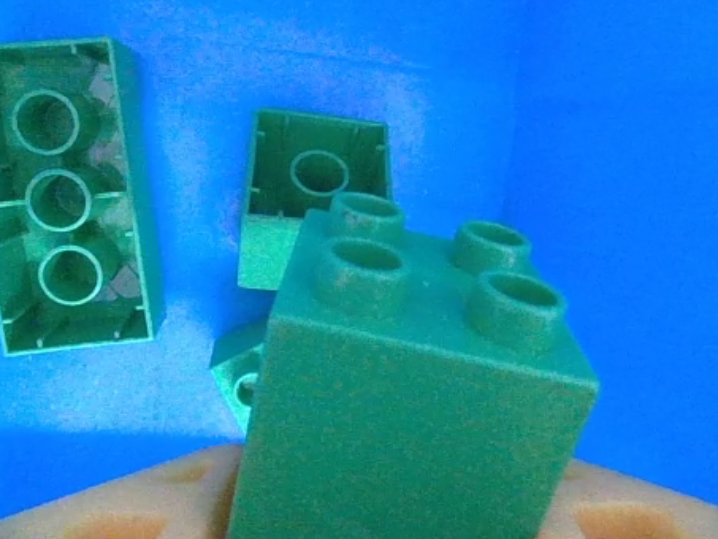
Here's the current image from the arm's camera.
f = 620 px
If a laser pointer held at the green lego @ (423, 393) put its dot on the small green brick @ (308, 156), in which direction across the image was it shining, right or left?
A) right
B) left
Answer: B)
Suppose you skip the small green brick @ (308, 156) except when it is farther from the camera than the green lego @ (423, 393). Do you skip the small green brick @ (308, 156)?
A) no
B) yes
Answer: A)
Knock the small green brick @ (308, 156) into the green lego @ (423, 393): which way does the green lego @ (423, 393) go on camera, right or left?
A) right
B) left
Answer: A)
